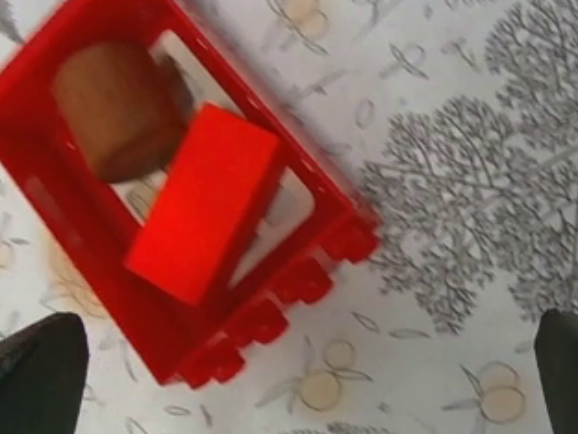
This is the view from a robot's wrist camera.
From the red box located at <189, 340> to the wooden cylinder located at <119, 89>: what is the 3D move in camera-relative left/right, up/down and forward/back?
Left 18 mm, up 65 mm, back 0 mm.
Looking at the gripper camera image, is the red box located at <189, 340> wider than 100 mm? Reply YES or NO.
NO.
